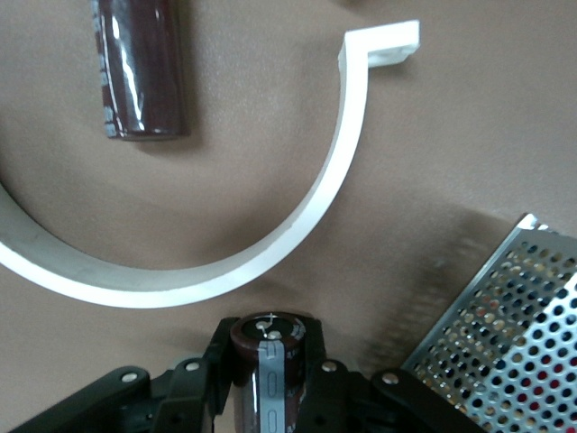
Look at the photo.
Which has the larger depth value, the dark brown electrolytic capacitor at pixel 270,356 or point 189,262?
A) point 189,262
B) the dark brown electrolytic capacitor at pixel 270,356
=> A
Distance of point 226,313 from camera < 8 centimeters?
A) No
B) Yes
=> A
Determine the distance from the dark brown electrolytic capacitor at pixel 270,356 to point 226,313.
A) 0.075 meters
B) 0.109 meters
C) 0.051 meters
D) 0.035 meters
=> D
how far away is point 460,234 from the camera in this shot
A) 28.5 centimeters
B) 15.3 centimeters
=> B
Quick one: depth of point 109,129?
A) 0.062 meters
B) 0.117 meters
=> B
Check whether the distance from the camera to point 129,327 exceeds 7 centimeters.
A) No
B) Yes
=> B
